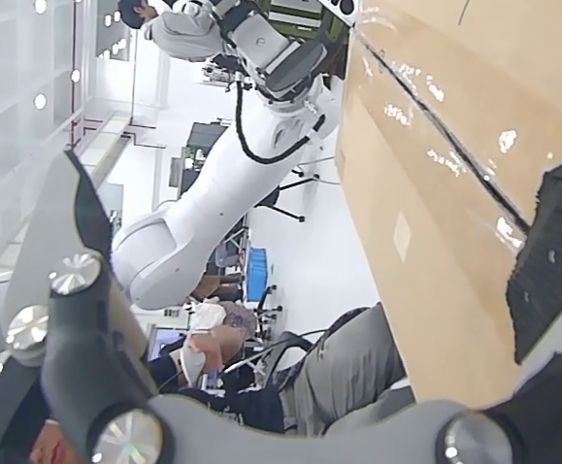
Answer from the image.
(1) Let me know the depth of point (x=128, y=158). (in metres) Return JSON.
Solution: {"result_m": 6.49}
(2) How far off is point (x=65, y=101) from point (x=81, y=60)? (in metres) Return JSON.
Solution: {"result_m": 0.64}
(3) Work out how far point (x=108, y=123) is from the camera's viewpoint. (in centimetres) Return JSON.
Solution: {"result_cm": 669}
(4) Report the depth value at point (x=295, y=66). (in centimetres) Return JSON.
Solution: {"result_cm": 40}
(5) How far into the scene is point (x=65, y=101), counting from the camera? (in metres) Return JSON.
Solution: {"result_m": 6.80}
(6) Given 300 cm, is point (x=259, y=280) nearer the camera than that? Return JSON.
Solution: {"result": false}
